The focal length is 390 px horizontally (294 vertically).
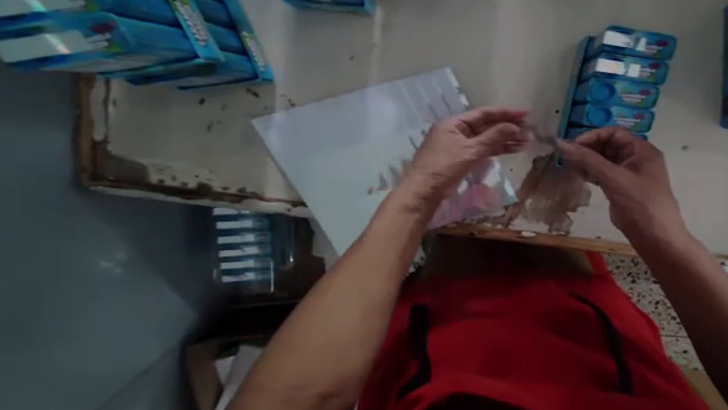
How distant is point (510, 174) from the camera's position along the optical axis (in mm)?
501

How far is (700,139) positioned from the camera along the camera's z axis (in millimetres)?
405

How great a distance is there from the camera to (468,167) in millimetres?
352

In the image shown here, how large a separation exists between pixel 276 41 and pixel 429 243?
2.163ft

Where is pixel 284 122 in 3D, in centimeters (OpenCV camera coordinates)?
(-9.3, -13.7, 55.1)

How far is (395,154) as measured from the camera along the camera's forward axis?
0.519m

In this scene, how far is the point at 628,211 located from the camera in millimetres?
255

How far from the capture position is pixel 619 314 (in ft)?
1.685

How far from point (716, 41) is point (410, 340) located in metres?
0.636

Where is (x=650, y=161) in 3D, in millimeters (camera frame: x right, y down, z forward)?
(218, -42, 254)

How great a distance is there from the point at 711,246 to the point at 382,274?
1.634 feet

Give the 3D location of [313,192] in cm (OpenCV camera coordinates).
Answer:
(-5.9, -2.4, 57.2)

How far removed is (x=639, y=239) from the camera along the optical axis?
0.257m

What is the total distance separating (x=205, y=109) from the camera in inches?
22.55

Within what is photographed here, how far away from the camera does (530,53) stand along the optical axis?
0.428 meters
